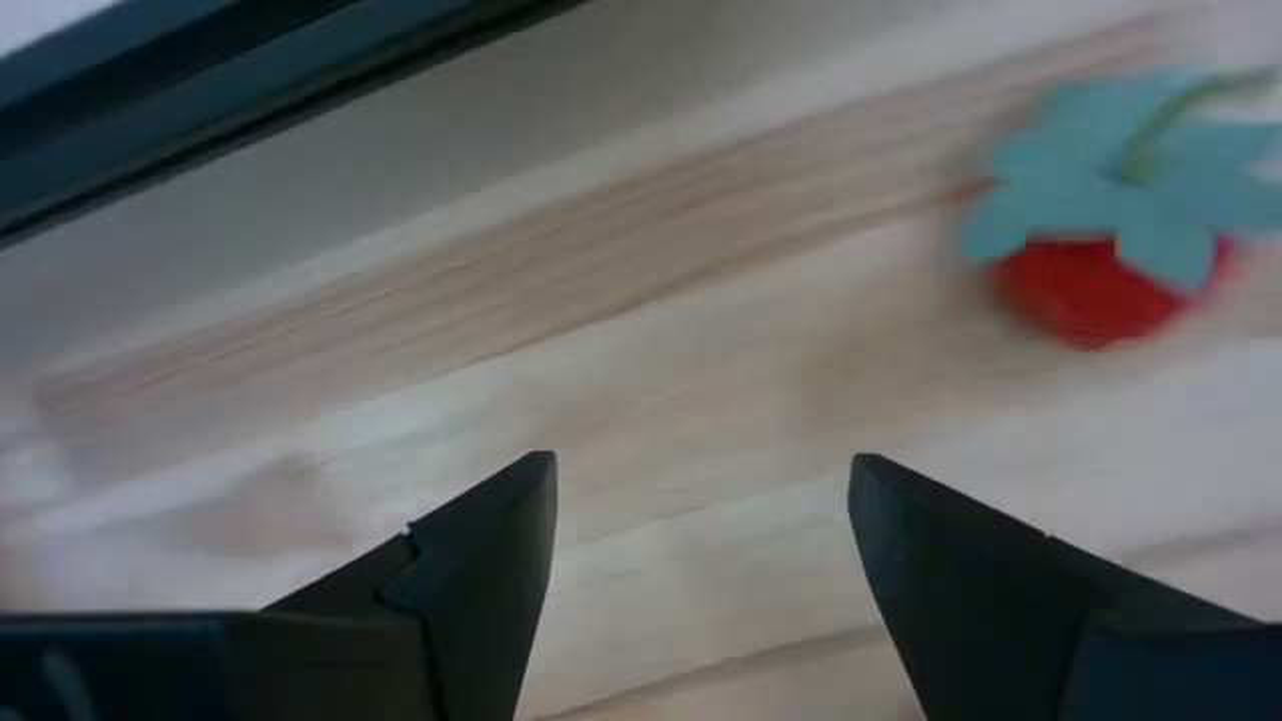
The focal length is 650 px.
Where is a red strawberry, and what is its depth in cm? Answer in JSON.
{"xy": [1066, 283], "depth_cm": 12.1}
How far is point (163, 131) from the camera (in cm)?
11.9
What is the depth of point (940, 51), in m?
0.116
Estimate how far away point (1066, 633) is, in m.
0.059
